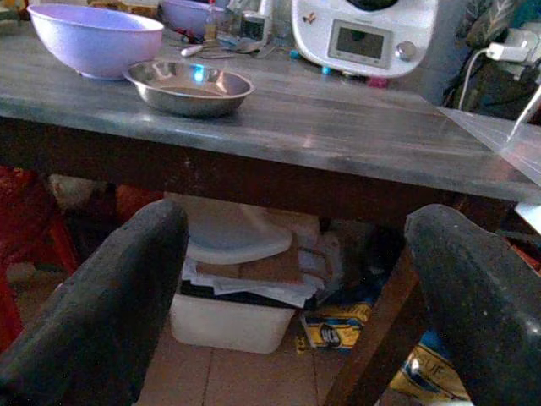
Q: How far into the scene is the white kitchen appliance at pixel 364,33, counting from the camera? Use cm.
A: 67.5 cm.
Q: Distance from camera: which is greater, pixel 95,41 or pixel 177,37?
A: Pixel 177,37.
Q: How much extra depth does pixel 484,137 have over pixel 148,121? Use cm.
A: 18.3 cm.
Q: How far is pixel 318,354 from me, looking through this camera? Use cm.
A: 89.6 cm.
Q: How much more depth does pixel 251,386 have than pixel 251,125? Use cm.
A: 43.2 cm.
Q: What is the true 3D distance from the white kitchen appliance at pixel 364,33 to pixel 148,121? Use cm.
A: 51.9 cm.
